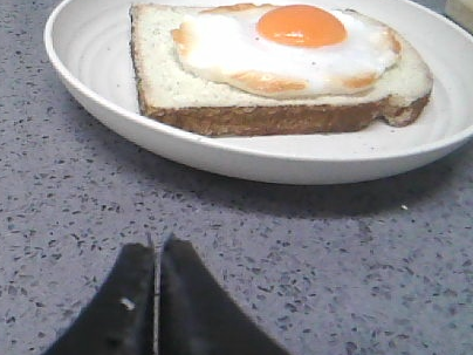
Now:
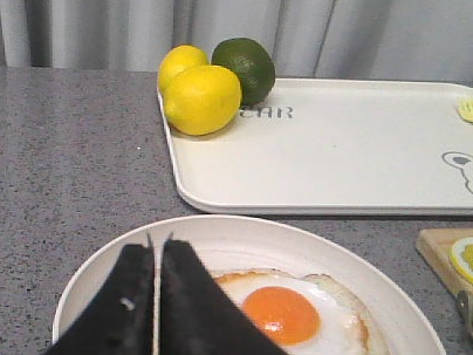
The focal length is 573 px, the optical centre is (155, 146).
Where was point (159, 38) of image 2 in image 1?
out of view
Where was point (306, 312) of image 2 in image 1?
[331, 25]
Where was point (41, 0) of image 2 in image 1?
out of view
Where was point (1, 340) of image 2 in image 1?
out of view
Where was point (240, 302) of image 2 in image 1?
[256, 23]
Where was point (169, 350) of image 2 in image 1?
on the gripper
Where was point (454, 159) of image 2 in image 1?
out of view
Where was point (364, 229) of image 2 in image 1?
out of view
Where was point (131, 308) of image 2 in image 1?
on the gripper
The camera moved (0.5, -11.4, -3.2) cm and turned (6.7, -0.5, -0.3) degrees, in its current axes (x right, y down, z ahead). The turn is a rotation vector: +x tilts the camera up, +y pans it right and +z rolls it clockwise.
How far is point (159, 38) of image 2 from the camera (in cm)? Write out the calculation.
Match in image 1: out of view, so can't triangulate
Estimated depth ≈ 70.1 cm
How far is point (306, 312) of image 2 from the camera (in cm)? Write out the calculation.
Match in image 1: (331, 25)
Lens distortion: small
With the camera's turn undone = (331, 25) rotated by (-6.7, 0.5, 0.3) degrees = (334, 94)
Parallax in y = 94 − 312 = -218 px
Pixels from centre = 94 − 146 = -52 px
Depth = (focal length × move down − pixels from centre × move ahead) ÷ parallax = (573 × (-11.4) − (-52) × (-3.2)) ÷ (-218) = (-6532.2 − 166.4) ÷ (-218) = -6698.6 ÷ (-218) = 30.7 cm
